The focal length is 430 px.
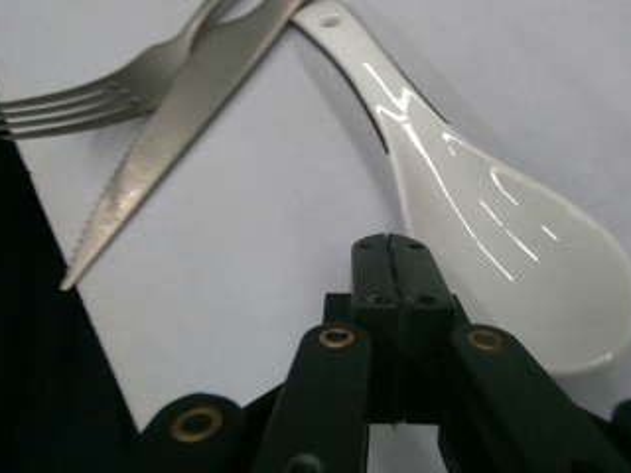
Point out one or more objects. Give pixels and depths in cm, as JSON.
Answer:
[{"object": "knife", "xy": [172, 127], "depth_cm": 13.7}, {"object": "fork", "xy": [91, 93], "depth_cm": 14.4}, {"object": "white spoon", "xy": [507, 245], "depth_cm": 9.0}]

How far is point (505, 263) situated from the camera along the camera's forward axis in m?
0.09

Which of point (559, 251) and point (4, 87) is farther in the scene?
point (4, 87)

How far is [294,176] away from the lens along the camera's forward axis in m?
0.12

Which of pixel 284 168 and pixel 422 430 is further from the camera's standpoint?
pixel 284 168

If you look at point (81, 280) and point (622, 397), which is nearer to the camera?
point (622, 397)

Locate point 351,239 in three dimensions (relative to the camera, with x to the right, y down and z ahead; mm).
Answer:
(10, 1, 116)

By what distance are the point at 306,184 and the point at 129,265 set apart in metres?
0.06

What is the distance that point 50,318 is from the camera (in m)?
0.13

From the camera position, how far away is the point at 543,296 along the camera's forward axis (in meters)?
0.09

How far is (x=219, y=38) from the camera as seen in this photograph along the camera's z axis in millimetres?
143

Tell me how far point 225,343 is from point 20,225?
0.09m

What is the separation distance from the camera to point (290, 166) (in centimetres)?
12.6

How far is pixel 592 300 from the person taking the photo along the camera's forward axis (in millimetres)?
82

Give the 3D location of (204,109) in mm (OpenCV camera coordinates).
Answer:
(-35, -40, 137)

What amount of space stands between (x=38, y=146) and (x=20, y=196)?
0.02 meters

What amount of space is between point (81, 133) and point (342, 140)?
0.09 metres

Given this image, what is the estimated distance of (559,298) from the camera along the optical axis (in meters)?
0.08
